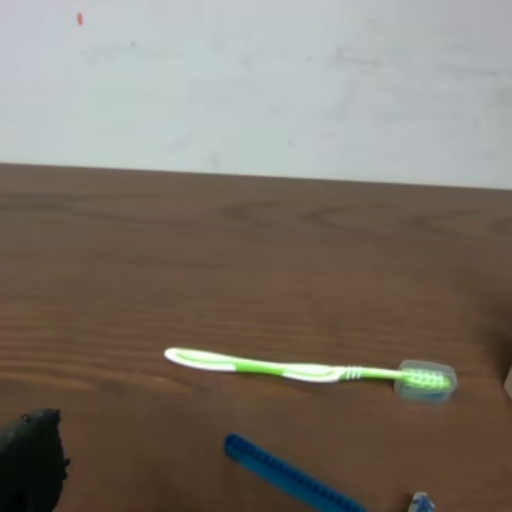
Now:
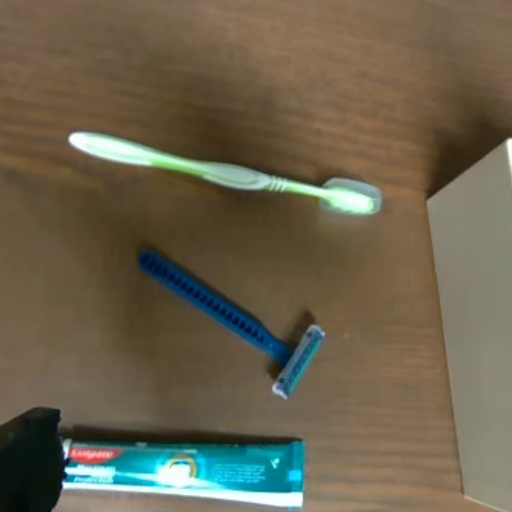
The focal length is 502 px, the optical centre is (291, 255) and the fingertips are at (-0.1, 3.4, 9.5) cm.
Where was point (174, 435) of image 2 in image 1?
out of view
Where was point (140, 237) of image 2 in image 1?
[226, 429]
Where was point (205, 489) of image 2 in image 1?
out of view
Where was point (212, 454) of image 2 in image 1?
out of view
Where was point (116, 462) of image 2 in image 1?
out of view
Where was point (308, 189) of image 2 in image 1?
[383, 372]
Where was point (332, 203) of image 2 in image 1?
[409, 381]
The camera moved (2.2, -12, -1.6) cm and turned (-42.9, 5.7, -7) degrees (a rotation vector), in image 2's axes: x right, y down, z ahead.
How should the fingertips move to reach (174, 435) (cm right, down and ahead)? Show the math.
Same point in image 1: out of view, so can't triangulate
Depth ≈ 27.1 cm
Right of the camera = (x − centre x) × depth / focal length = (174 − 291) × 27.1 / 502 = -6.3 cm
Down from the camera = (y − centre y) × depth / focal length = (435 − 255) × 27.1 / 502 = 9.7 cm
Offset = (right, down, depth) − fingertips = (-6.3, 9.7, 27.1) − (-0.1, 3.4, 9.5) = (-6.2, 6.3, 17.6) cm
Would closing now pinch that exact spot? no
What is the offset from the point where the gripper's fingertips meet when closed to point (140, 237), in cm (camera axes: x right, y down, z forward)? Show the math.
Same point in image 1: (226, 429)
Lens distortion: small
With the camera's turn undone = (226, 429) rotated by (42.9, -5.7, 7) degrees = (171, 20)
Disparity in y = 20 − 237 = -217 px
Pixels from centre = 20 − 255 = -235 px
Depth = (focal length × move down − pixels from centre × move ahead) / disparity = (502 × (-12) − (-235) × (-1.6)) / (-217) = (-6024 − 376) / (-217) = -6400 / (-217) = 29.5 cm
Right of the camera = (x − centre x) × depth / focal length = (140 − 291) × 29.5 / 502 = -8.9 cm
Down from the camera = (y − centre y) × depth / focal length = (237 − 255) × 29.5 / 502 = -1.1 cm
Offset = (right, down, depth) − fingertips = (-8.9, -1.1, 29.5) − (-0.1, 3.4, 9.5) = (-8.8, -4.5, 20.0) cm
Would closing now pinch that exact spot? no
